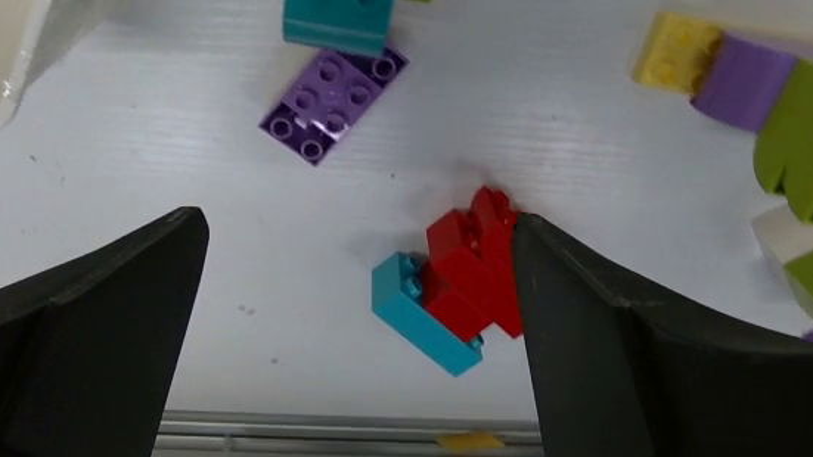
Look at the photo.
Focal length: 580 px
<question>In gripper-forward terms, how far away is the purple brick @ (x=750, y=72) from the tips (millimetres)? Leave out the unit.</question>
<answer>82</answer>
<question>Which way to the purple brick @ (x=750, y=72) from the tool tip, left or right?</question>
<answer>right</answer>
